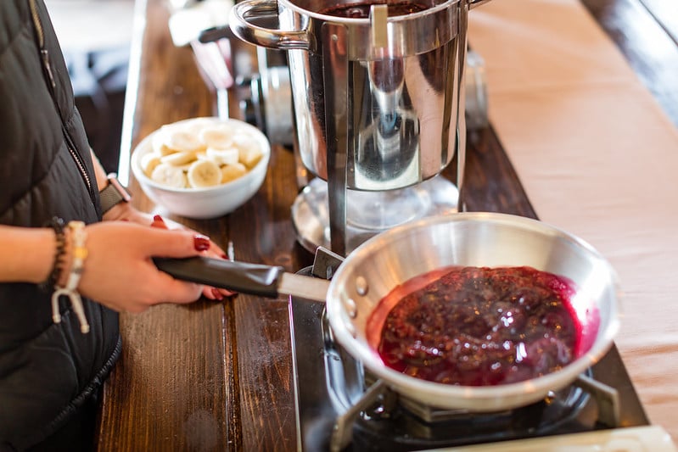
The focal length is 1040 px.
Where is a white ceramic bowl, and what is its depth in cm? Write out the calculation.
Location: (210, 194)
Opposite edges: (142, 189), (266, 169)
Span in the image = √((266 - 142)² + (189 - 169)²) = 126 px
Real span ≈ 13.7 cm
Depth = focal length × real span / span in the image = 1040 × 13.7 / 126 = 113.1 cm
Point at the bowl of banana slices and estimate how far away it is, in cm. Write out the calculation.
Location: (202, 165)
Opposite edges: (132, 172), (270, 157)
Span in the image = √((270 - 132)² + (172 - 157)²) = 139 px
Real span ≈ 15.3 cm
Depth = focal length × real span / span in the image = 1040 × 15.3 / 139 = 114.5 cm
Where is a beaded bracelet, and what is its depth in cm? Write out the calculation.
Location: (74, 276)
Opposite edges: (79, 221), (80, 330)
Span in the image = √((80 - 79)² + (330 - 221)²) = 109 px
Real span ≈ 8.7 cm
Depth = focal length × real span / span in the image = 1040 × 8.7 / 109 = 83.0 cm
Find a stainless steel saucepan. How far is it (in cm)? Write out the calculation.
Location: (428, 257)
Opposite edges: (160, 267), (619, 301)
Span in the image = √((619 - 160)² + (301 - 267)²) = 460 px
Real span ≈ 39.0 cm
Depth = focal length × real span / span in the image = 1040 × 39.0 / 460 = 88.2 cm
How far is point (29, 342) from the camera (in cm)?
90.7
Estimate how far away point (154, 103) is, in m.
1.388
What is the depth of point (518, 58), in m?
1.471
